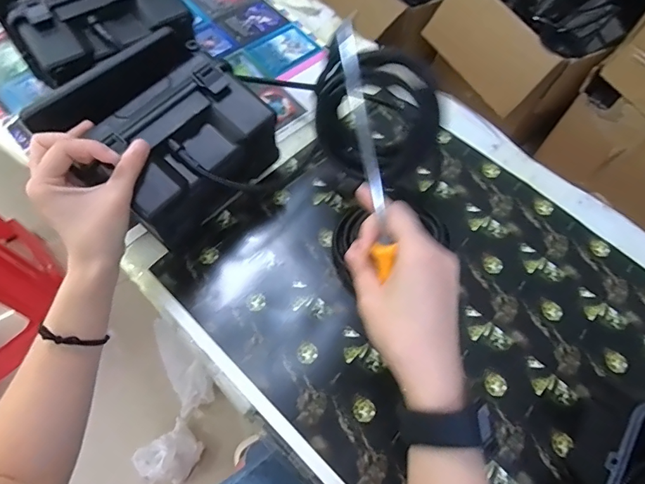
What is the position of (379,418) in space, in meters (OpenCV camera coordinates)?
(0.051, 0.157, 0.401)

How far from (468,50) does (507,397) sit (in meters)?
1.125

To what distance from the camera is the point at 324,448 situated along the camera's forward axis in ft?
1.278

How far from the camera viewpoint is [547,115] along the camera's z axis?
1290 mm

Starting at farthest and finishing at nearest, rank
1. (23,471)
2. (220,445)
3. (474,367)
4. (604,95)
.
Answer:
(604,95) → (220,445) → (474,367) → (23,471)

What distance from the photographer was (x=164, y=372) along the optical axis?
103.2 centimetres

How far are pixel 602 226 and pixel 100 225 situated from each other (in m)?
0.517

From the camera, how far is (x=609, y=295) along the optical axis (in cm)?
46.6

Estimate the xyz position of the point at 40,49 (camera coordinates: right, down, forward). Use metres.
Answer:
(-0.276, -0.188, 0.441)

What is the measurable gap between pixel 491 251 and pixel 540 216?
7.9 cm

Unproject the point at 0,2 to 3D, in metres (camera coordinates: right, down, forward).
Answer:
(-0.320, -0.238, 0.447)

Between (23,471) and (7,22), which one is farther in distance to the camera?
(7,22)

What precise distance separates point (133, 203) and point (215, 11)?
0.362m

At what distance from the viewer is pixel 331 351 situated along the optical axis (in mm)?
431

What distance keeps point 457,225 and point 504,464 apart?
238 millimetres

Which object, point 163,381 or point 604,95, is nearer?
point 163,381

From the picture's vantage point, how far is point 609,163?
1.175 m

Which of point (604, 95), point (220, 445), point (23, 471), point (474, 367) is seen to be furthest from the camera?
point (604, 95)

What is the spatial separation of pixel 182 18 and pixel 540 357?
1.643 ft

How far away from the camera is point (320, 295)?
45.7 cm

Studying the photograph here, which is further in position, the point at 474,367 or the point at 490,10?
the point at 490,10

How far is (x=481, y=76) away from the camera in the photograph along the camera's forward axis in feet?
4.146

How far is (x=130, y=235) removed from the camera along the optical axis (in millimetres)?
474
